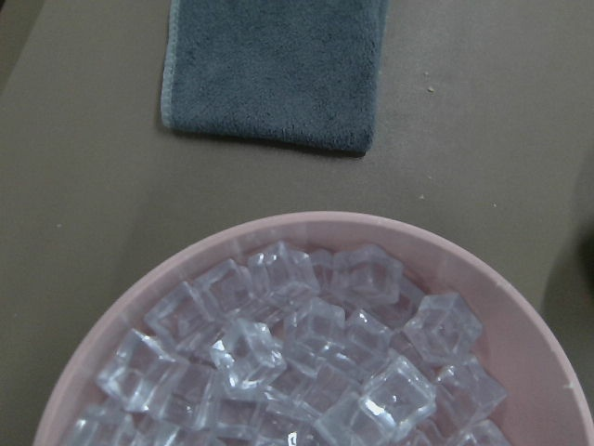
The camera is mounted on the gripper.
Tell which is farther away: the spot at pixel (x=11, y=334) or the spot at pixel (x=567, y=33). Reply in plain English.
The more distant is the spot at pixel (x=567, y=33).

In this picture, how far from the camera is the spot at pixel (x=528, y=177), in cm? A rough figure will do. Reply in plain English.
Its depth is about 27 cm.

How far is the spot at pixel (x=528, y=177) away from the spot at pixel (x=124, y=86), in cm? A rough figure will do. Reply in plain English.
Around 25 cm.

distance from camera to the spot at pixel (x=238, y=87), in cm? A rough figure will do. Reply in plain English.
Estimated at 25 cm.

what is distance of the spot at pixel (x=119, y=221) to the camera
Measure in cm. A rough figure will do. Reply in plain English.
25 cm from the camera.

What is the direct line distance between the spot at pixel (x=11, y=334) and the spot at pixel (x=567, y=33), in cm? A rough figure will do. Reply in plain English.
roughly 39 cm

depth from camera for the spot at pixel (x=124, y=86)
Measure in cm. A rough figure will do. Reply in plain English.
It's 25 cm away.

